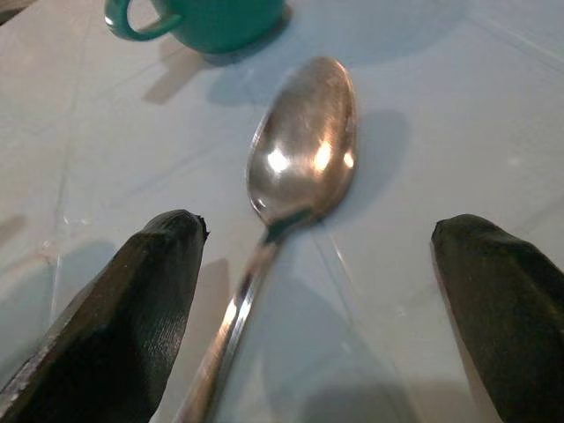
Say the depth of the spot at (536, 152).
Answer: The camera is 11.2 cm from the spot at (536, 152).
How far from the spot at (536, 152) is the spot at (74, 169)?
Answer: I get 20.0 cm.
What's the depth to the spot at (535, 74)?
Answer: 13.2 cm, roughly.
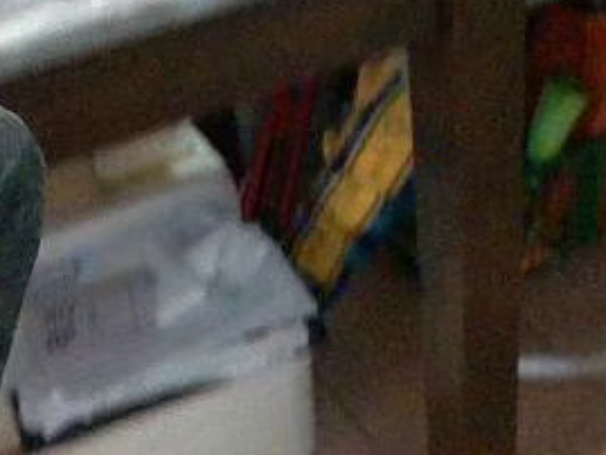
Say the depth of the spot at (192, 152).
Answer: The camera is 112.8 cm from the spot at (192, 152).
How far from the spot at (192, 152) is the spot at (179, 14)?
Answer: I get 65.7 cm.
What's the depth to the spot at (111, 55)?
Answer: 48.2 cm, roughly.
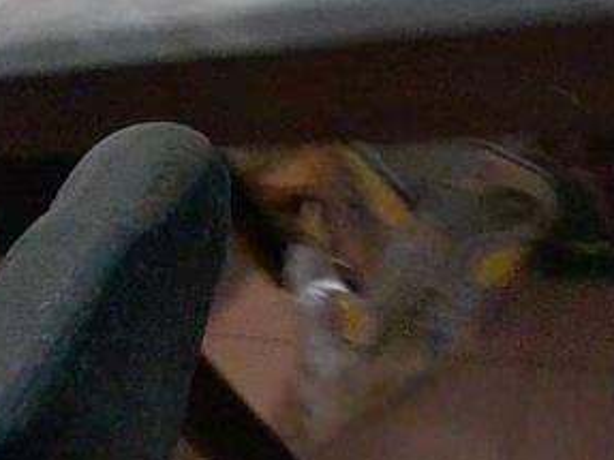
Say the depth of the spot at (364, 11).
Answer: The camera is 22.7 cm from the spot at (364, 11).
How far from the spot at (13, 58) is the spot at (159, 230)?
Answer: I get 25.4 cm.
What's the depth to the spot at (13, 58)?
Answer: 31.4 cm, roughly.
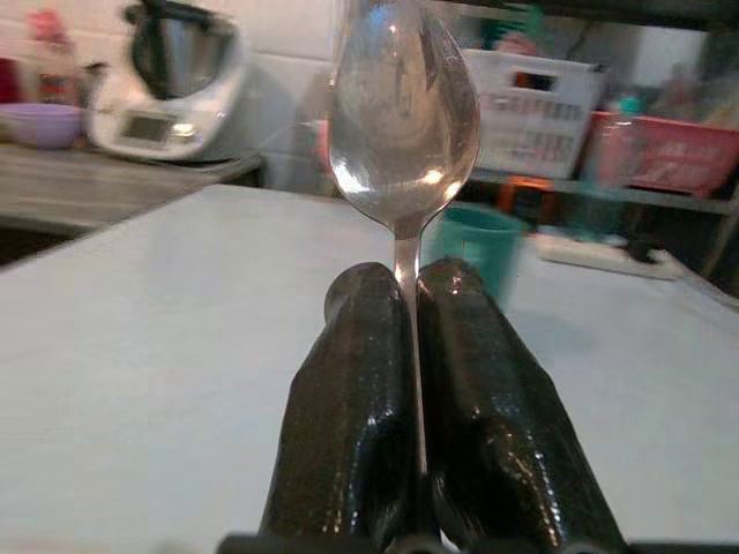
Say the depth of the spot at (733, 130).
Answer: The camera is 77.5 cm from the spot at (733, 130).
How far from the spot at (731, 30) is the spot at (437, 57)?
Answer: I get 113.2 cm.
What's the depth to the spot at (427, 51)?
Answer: 11.7 cm, roughly.
